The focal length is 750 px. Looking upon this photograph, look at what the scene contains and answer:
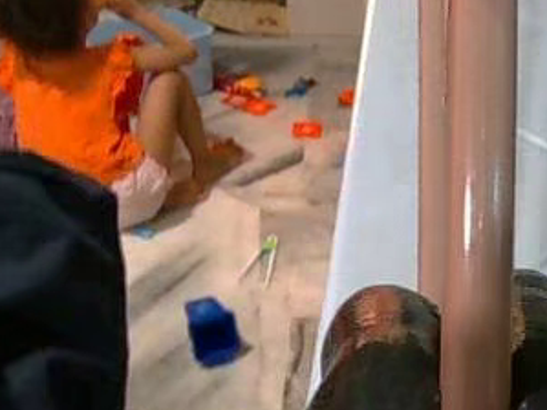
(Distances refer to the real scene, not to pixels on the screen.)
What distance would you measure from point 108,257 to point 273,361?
68.1cm

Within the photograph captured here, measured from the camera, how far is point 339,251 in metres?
0.220

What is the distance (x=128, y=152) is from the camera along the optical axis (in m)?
1.370

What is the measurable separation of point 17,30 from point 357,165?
3.874 feet

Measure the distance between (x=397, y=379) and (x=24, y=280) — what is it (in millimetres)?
398

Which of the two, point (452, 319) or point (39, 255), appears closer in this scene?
point (452, 319)

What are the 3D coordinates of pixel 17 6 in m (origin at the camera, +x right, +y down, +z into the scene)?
(-0.400, -0.313, 1.303)

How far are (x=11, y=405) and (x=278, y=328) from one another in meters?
0.819

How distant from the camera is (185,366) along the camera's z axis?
1145 millimetres

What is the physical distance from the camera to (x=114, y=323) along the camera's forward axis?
47.8 centimetres

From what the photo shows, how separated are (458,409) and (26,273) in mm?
407

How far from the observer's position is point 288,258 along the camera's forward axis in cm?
132.7

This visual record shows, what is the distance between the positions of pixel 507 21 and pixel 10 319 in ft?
1.302

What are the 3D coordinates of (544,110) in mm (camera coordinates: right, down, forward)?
(111, -39, 297)

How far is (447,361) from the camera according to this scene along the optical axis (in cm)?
6.4

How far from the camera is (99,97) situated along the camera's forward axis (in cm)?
136.8

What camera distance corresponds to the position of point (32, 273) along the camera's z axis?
44.2 cm

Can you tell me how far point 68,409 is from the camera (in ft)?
1.361

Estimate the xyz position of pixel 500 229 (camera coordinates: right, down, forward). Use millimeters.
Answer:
(20, 2, 64)
